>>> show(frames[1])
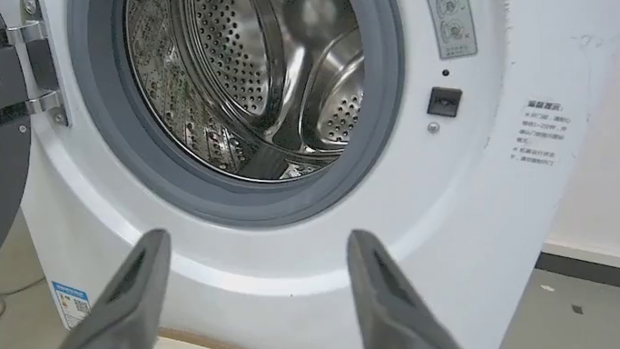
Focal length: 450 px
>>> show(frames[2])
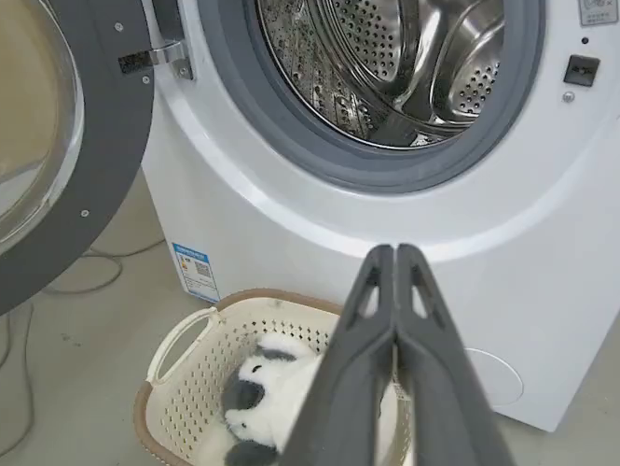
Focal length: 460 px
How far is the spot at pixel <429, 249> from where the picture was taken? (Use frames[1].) 41.3 cm
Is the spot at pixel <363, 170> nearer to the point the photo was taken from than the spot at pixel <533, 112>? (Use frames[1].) no
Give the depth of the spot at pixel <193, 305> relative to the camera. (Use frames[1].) 54.1 cm
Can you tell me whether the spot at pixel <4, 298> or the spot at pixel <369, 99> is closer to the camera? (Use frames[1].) the spot at pixel <369, 99>
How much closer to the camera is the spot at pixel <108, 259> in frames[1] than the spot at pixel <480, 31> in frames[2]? 12.2 cm
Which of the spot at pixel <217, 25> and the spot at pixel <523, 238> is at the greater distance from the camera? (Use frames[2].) the spot at pixel <217, 25>
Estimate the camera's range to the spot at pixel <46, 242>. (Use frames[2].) 49.6 cm
